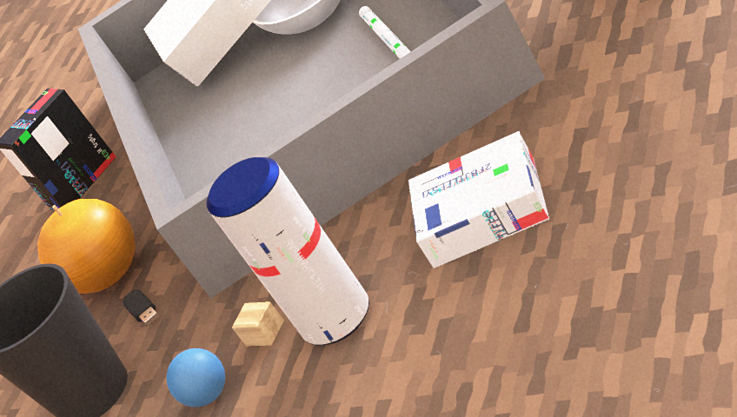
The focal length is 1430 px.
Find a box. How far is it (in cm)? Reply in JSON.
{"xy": [56, 148], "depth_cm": 125.7}
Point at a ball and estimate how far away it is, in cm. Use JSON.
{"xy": [195, 377], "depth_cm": 95.8}
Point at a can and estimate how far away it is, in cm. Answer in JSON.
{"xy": [288, 250], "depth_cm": 91.3}
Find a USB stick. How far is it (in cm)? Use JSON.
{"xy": [140, 307], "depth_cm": 109.5}
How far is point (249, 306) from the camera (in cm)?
100.2
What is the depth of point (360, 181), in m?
1.066
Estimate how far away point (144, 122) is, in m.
1.258
